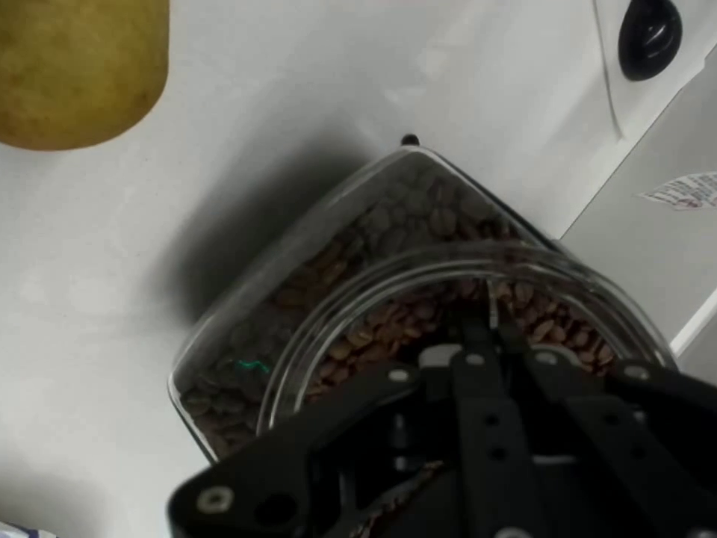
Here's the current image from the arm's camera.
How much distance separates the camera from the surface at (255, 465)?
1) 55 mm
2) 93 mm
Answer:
2
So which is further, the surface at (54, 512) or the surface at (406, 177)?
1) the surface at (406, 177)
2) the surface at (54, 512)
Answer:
2
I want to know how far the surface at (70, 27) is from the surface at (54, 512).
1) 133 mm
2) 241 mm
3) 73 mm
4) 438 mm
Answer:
2
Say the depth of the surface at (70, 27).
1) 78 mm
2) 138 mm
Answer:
2
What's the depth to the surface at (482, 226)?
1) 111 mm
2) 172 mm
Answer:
2
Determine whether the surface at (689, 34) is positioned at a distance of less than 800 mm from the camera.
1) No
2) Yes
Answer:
2
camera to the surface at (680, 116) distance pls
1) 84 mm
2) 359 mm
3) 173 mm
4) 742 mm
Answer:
2
